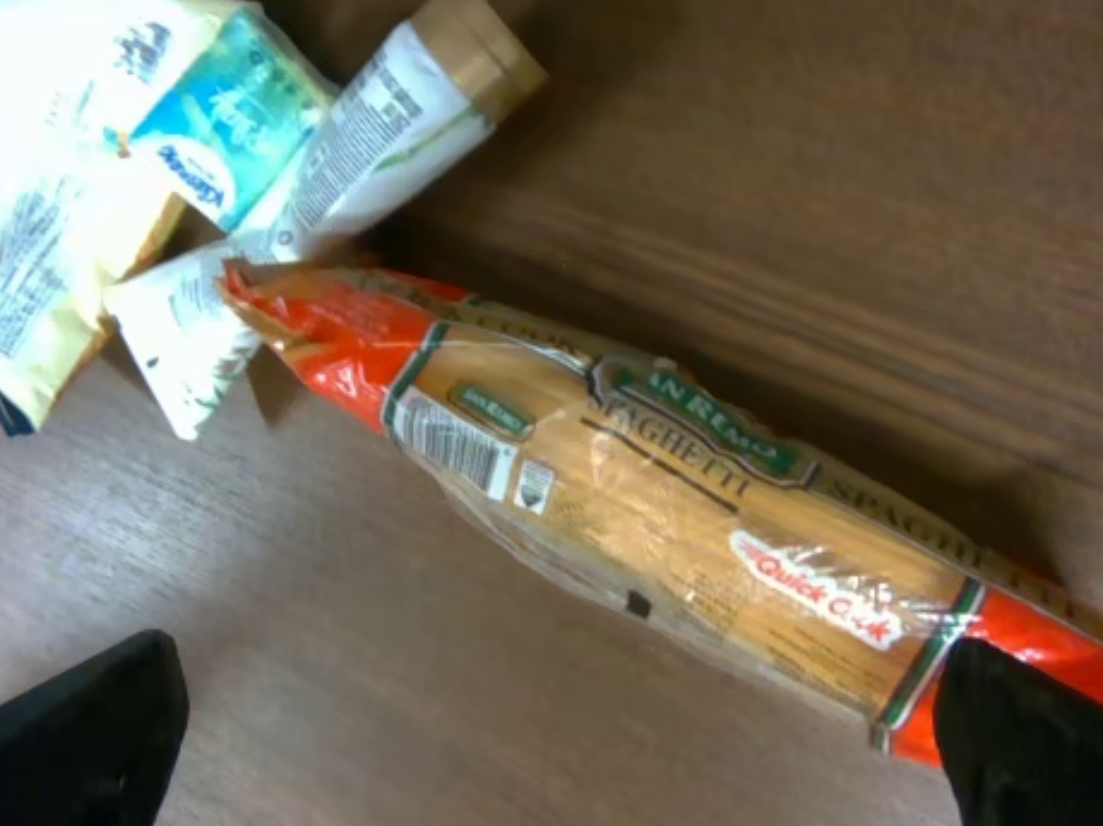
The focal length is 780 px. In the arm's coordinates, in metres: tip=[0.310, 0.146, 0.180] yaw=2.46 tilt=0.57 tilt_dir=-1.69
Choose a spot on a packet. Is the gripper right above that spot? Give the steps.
Packet: pixel (690, 517)
Going straight down, the gripper lands at: (711, 535)
Error right in the picture ≈ -0.006 m
Error up in the picture ≈ 0.006 m
Picture right, in the arm's axes = (cos(yaw), sin(yaw)) = (cos(2.46), sin(2.46)) = (-0.777, 0.630)
Picture up, in the arm's axes = (-sin(yaw), cos(yaw)) = (-0.630, -0.777)
Move = error right × picture right + error up × picture up = -0.006 × (-0.777, 0.630) + 0.006 × (-0.630, -0.777) = (0.001, -0.008) m
Target = tip + move = (0.310, 0.146) + (0.001, -0.008) = (0.311, 0.138) m
Length of the move = √(0.001² + (-0.008)²) = 0.008 m
Lined up (within 0.02 m)? 0.008 < 0.02, so yes
